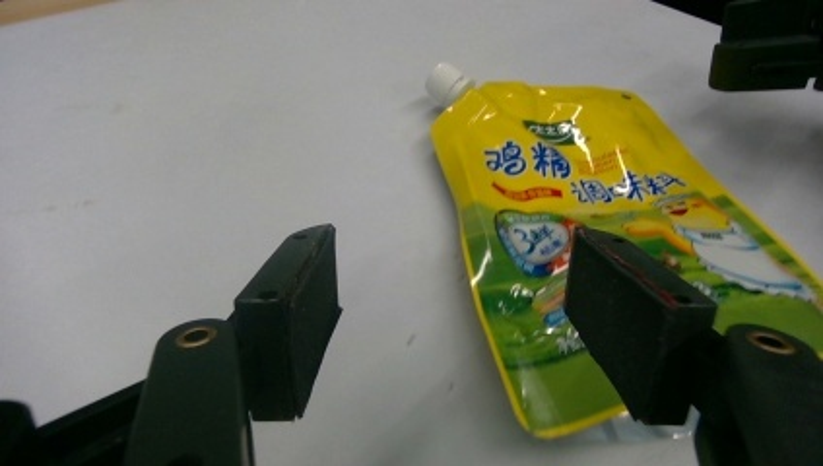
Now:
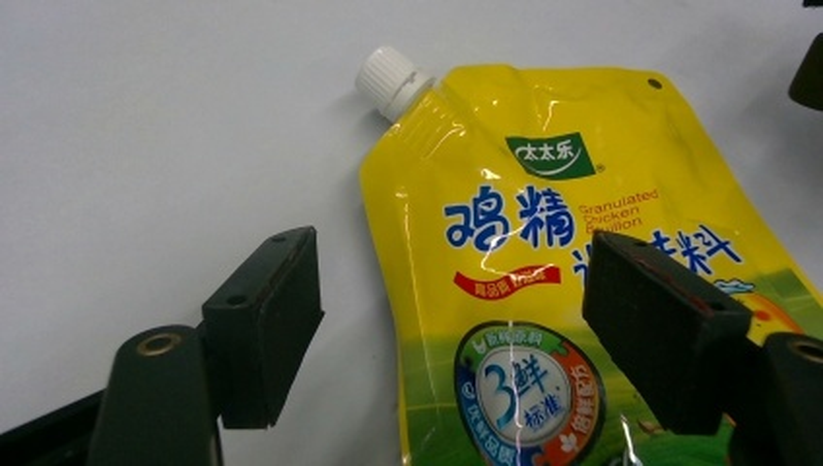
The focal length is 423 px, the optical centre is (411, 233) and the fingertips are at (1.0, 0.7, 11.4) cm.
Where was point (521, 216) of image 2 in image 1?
[534, 158]
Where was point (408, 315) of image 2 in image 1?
[464, 193]
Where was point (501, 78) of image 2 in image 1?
[519, 89]
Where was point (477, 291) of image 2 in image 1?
[507, 194]
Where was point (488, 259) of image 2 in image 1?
[513, 179]
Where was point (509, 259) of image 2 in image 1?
[527, 181]
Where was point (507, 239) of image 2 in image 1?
[525, 170]
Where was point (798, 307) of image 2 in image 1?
[731, 213]
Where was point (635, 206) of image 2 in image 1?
[613, 158]
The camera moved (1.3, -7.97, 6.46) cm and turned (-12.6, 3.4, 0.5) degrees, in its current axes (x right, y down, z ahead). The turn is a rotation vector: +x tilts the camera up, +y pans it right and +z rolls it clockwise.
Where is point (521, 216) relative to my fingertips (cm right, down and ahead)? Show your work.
In image 1: (534, 158)
Lens distortion: small
Corrected for the turn = (534, 158) rotated by (12.6, -3.4, -0.5) degrees = (513, 57)
Shift in y = 57 − 216 = -159 px
Pixels from centre = 57 − 233 = -176 px
Depth = (focal length × move down − pixels from centre × move ahead) ÷ shift = (423 × (-7.97) − (-176) × 6.46) ÷ (-159) = (-3371.31 − (-1136.96)) ÷ (-159) = -2234.35 ÷ (-159) = 14.1 cm
Right of the camera = (x − centre x) × depth ÷ focal length = (521 − 411) × 14.1 ÷ 423 = 3.7 cm
Down from the camera = (y − centre y) × depth ÷ focal length = (216 − 233) × 14.1 ÷ 423 = -0.6 cm
Offset = (right, down, depth) − fingertips = (3.7, -0.6, 14.1) − (1.0, 0.7, 11.4) = (2.7, -1.3, 2.7) cm
Between the fingers? no
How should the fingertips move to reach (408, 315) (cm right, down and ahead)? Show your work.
In image 1: (464, 193)
Lens distortion: small
Corrected for the turn = (464, 193) rotated by (12.6, -3.4, -0.5) degrees = (440, 96)
Shift in y = 96 − 315 = -219 px
Pixels from centre = 96 − 233 = -137 px
Depth = (focal length × move down − pixels from centre × move ahead) ÷ shift = (423 × (-7.97) − (-137) × 6.46) ÷ (-219) = (-3371.31 − (-885.02)) ÷ (-219) = -2486.29 ÷ (-219) = 11.4 cm
Right of the camera = (x − centre x) × depth ÷ focal length = (408 − 411) × 11.4 ÷ 423 = -0.1 cm
Down from the camera = (y − centre y) × depth ÷ focal length = (315 − 233) × 11.4 ÷ 423 = 2.2 cm
Offset = (right, down, depth) − fingertips = (-0.1, 2.2, 11.4) − (1.0, 0.7, 11.4) = (-1.1, 1.5, 0.0) cm
Between the fingers? maybe
